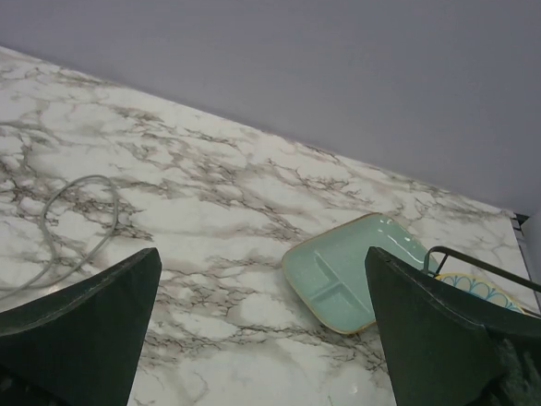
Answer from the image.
What's the as-the-crow-flies distance from the surface at (x=219, y=327) to the surface at (x=429, y=358)?
A. 7.6 centimetres B. 35.3 centimetres C. 76.0 centimetres D. 16.4 centimetres
B
What is the true 3D distance from the surface at (x=113, y=14) to the surface at (x=213, y=171)?
A. 34.5 centimetres B. 50.9 centimetres
A
how far away is the surface at (x=113, y=14) from the camera in this shot
A. 65.0 centimetres B. 120.0 centimetres
A
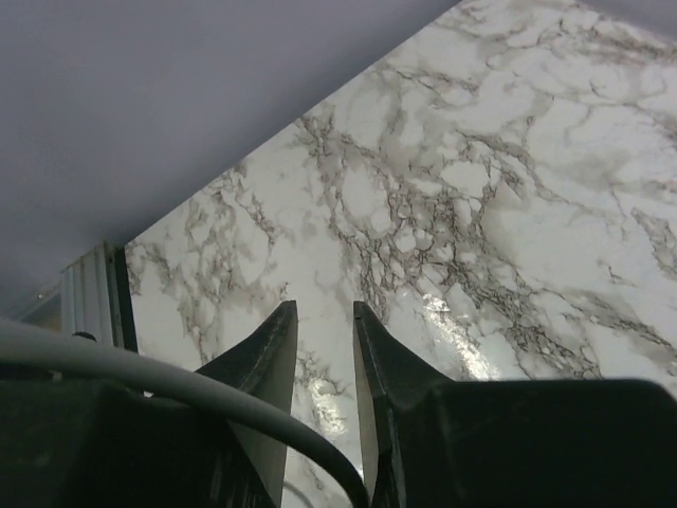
What's the as-the-crow-flies distance from the surface at (x=62, y=216) to the surface at (x=422, y=293)?
A. 37.8 centimetres B. 26.1 centimetres C. 54.7 centimetres D. 79.2 centimetres
C
What is the true 3D distance from the surface at (x=295, y=24) to the surface at (x=147, y=292)?
A. 29.4 centimetres B. 42.2 centimetres
B
how far away is the surface at (x=217, y=429) from the camera in this shot
A. 5.6 centimetres B. 1.4 centimetres C. 2.8 centimetres
A
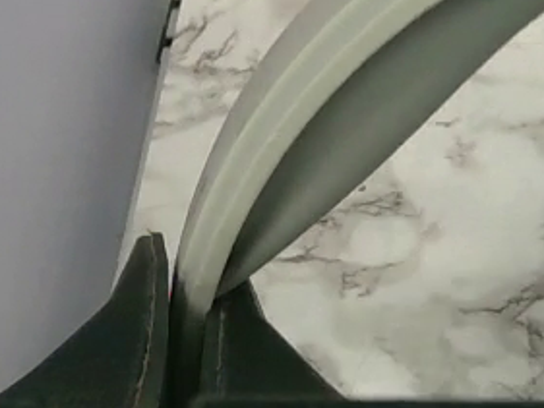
What's the as-the-crow-flies distance from the surface at (x=438, y=37) to the surface at (x=215, y=325)?
A. 5.3 centimetres B. 10.6 centimetres
A
What is the true 3D distance from the surface at (x=53, y=393) to the surface at (x=339, y=97)?
A. 5.8 centimetres B. 2.9 centimetres C. 11.6 centimetres D. 1.4 centimetres
A
how far away is the surface at (x=268, y=285) from the camera in this shot
A. 65.3 centimetres B. 26.2 centimetres C. 103.1 centimetres D. 41.4 centimetres
D
